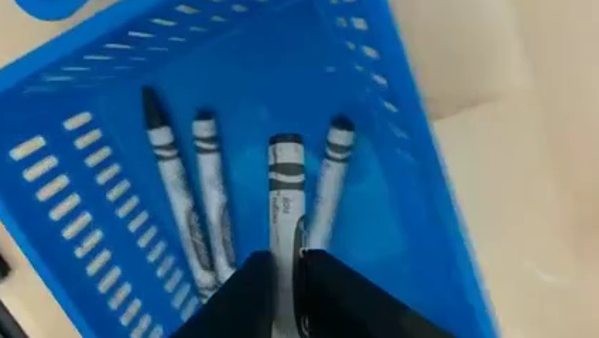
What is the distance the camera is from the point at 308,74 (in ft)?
0.502

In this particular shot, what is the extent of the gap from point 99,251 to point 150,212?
0.032 meters

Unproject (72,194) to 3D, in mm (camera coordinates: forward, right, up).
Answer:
(137, -71, -8)

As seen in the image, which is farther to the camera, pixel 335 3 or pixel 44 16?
pixel 335 3

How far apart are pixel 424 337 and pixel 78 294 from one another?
0.341 feet

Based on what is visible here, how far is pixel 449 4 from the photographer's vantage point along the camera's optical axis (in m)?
0.143

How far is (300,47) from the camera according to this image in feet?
0.492

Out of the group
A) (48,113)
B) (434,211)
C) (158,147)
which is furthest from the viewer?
(158,147)

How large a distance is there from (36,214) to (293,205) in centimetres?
7.6

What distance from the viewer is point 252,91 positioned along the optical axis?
0.513 ft

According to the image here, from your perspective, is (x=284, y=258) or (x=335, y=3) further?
(x=335, y=3)

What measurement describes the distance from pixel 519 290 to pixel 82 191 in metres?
0.160

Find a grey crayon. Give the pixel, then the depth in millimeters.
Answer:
(288, 193), 103 millimeters

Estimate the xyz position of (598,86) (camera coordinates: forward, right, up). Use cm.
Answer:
(14.9, 8.9, 2.4)

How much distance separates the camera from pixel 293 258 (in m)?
0.099

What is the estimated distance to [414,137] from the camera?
0.102 metres

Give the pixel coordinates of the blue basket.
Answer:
[394, 88]

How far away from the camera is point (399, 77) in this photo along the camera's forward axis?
97mm

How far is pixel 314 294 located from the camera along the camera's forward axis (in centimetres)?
9.3
